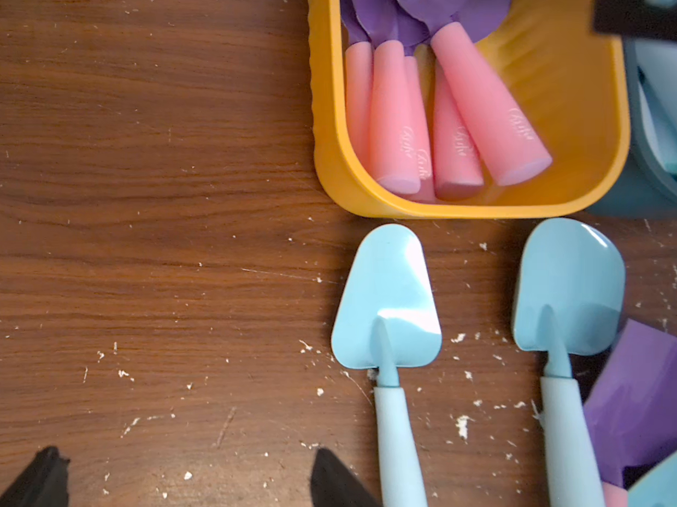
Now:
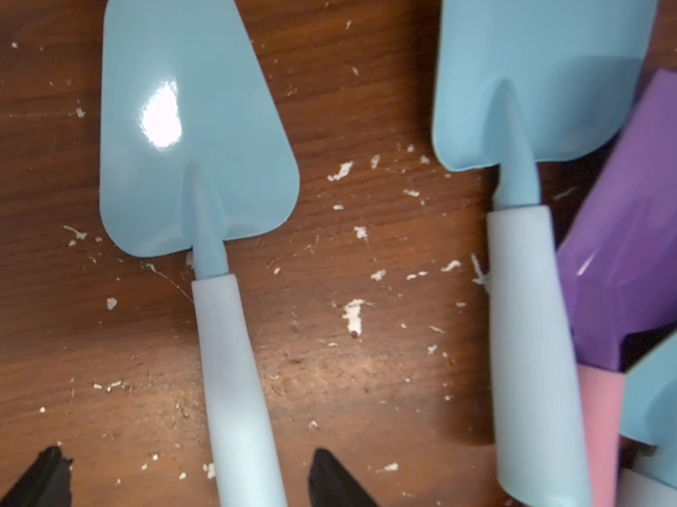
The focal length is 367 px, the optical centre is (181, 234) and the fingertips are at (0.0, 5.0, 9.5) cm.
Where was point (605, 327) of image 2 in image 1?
[612, 459]
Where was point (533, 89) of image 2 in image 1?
[565, 314]
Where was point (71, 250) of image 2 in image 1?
[301, 355]
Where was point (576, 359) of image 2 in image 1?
[600, 475]
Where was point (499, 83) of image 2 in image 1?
[544, 306]
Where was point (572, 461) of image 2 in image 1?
out of view
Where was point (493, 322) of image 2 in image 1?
[548, 444]
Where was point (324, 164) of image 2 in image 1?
[449, 332]
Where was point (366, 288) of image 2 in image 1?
[470, 409]
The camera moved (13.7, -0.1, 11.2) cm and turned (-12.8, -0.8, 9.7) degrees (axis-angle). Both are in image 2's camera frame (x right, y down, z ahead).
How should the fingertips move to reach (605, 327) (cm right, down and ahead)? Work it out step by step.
Same point in image 1: (612, 459)
Lens distortion: small, but non-square pixels can throw off triangulation
Depth: about 14.7 cm
Right of the camera: about 17.1 cm
Down from the camera: about 3.5 cm
From the fingertips = (right, down, depth) - fingertips = (17.1, 3.5, 14.7) - (0.0, 5.0, 9.5) = (17.1, -1.5, 5.2) cm
Would the fingertips close on that exact spot? no
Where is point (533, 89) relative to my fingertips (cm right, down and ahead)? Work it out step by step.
Same point in image 1: (565, 314)
Lens distortion: small, but non-square pixels can throw off triangulation
Depth: about 13.5 cm
Right of the camera: about 13.0 cm
Down from the camera: about -5.0 cm
From the fingertips = (right, down, depth) - fingertips = (13.0, -5.0, 13.5) - (0.0, 5.0, 9.5) = (13.0, -10.0, 4.0) cm
Would the fingertips close on that exact spot? no
